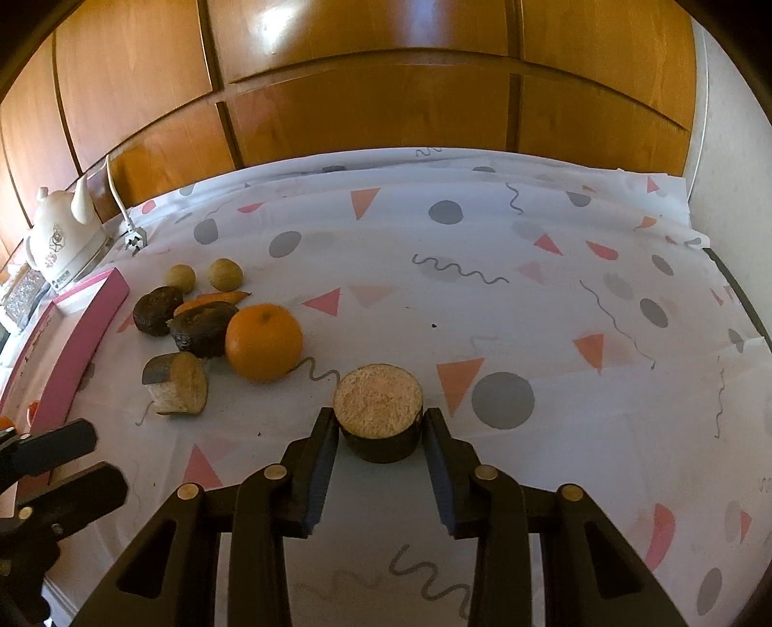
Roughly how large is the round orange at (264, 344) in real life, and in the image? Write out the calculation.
Real span: about 3.9 cm
Edges: (264, 304), (264, 382)
Span in the image = 382 - 304 = 78 px
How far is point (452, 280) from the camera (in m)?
0.189
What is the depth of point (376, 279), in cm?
19.5
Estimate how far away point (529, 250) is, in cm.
20.6
